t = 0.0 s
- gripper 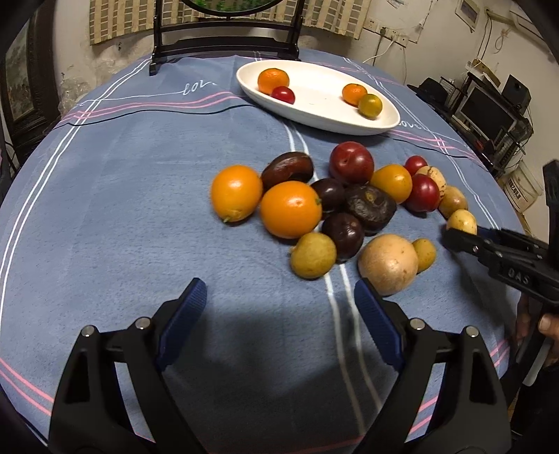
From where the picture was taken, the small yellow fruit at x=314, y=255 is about 12.0 centimetres away.
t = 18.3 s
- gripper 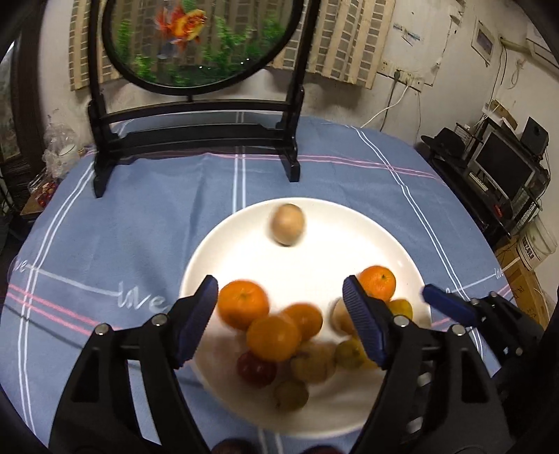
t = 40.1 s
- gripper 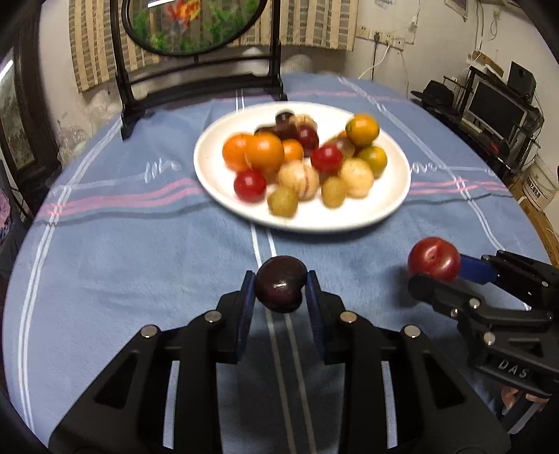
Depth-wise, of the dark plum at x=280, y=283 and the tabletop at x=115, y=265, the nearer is the dark plum.
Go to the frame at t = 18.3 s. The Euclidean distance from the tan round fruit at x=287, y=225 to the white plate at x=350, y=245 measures 8.8 centimetres.
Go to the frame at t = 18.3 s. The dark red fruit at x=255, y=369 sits 13.1 centimetres from the camera.
